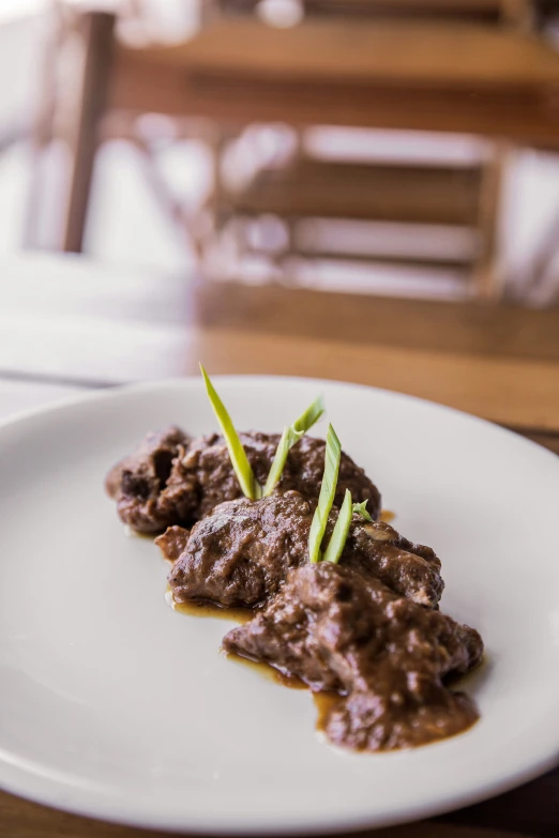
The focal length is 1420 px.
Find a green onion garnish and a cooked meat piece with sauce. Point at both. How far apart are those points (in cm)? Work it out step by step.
Green onion garnish: pixel (325, 494), depth ≈ 45.6 cm
Cooked meat piece with sauce: pixel (280, 546), depth ≈ 46.3 cm
Offset across the image ≈ 2.2 cm
Depth offset = 46.3 − 45.6 = 0.7 cm
Straight-line distance = √(offset across the image² + depth offset²) = √(2.2² + 0.7²) = 2.3 cm
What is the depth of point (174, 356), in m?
0.67
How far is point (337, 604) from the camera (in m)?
0.42
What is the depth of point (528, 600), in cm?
46.1
